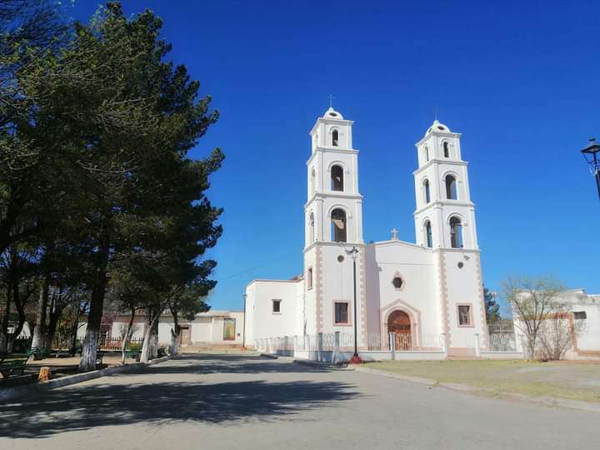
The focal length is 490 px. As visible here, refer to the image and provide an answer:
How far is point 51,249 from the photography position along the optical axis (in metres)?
15.4

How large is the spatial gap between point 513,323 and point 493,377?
15105mm

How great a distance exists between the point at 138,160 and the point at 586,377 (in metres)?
13.5

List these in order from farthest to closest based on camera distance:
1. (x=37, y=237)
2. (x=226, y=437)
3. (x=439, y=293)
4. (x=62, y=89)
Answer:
(x=439, y=293) → (x=37, y=237) → (x=62, y=89) → (x=226, y=437)

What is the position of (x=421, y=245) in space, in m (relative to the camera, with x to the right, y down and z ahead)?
(8.71, 1.47, 35.09)

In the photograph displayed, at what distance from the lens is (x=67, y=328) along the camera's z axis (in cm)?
4366

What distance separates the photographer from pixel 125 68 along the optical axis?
1058 cm

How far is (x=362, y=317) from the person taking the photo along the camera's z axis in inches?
1238

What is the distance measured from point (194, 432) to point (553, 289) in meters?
24.4

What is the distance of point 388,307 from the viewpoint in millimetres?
32844

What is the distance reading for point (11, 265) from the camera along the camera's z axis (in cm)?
1750

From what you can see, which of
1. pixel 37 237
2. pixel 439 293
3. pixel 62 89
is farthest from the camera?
pixel 439 293

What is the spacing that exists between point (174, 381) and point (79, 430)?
27.4 feet

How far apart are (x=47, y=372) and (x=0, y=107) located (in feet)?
26.7

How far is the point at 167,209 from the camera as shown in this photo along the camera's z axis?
14.6 m

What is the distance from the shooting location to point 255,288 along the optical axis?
4403 cm

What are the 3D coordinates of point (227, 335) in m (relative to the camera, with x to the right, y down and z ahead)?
(-8.56, 13.11, 57.97)

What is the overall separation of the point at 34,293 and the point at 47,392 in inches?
777

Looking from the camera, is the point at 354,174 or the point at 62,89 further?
the point at 354,174

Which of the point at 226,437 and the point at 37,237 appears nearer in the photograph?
the point at 226,437

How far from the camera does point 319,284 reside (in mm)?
31516

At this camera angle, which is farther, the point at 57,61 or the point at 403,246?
the point at 403,246

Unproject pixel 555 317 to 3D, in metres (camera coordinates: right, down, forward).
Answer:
(13.41, 4.88, 25.64)
